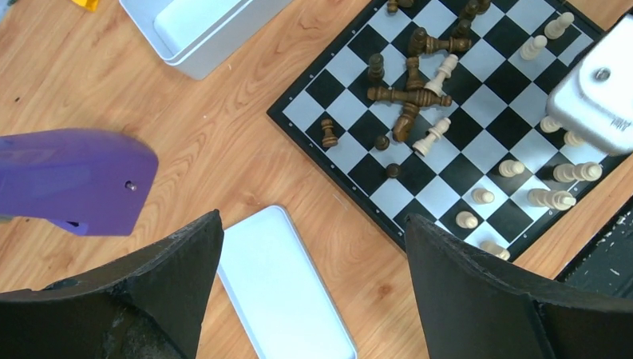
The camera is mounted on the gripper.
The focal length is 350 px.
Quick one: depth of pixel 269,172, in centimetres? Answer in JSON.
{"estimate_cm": 39}

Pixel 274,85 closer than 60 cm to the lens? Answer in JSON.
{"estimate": true}

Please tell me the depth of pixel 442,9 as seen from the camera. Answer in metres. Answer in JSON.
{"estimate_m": 0.35}

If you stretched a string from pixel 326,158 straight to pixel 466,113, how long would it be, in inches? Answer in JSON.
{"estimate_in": 6}

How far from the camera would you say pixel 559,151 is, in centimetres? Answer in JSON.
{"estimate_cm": 33}

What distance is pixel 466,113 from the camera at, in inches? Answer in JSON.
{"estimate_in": 13}

